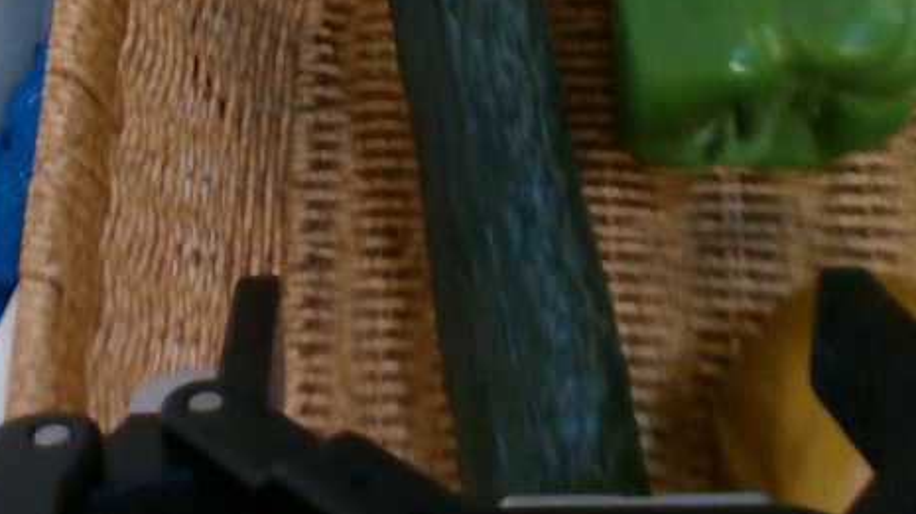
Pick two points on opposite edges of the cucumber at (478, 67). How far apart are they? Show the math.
Physical span ≈ 3.3 cm
Edge pixels: (403, 82), (550, 53)
Apparent span = √((550 - 403)² + (82 - 53)²) = 150 px
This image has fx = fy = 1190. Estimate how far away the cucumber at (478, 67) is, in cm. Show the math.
Distance = focal length · physical span / apparent span = 1190 · 3.3 / 150 = 26.2 cm
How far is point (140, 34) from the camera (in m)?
0.280
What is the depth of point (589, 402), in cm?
23.9
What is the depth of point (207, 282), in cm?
28.9
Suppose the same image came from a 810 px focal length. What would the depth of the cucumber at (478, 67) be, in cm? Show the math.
Distance = focal length · physical span / apparent span = 810 · 3.3 / 150 = 17.8 cm
